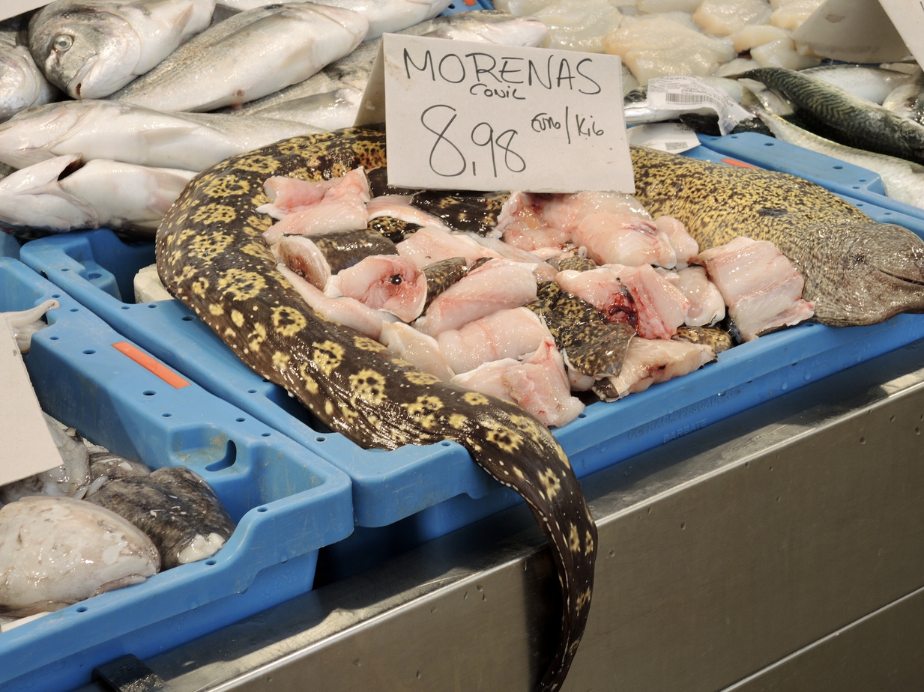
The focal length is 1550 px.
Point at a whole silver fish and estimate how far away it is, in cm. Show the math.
Location: (355, 68)
Endpoints: (230, 113), (539, 21)
Apparent span = sqrt((539 - 230)^2 + (113 - 21)^2) = 322 px
Real span: about 29.4 cm
Distance = focal length * real span / apparent span = 1550 * 29.4 / 322 = 141.5 cm
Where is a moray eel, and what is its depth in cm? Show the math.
Location: (355, 362)
Endpoints: (191, 184), (588, 607)
Apparent span = sqrt((588 - 191)^2 + (607 - 184)^2) = 580 px
Real span: about 35.1 cm
Distance = focal length * real span / apparent span = 1550 * 35.1 / 580 = 93.8 cm
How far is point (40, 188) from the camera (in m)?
1.117
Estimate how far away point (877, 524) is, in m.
1.064
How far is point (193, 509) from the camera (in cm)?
84.6
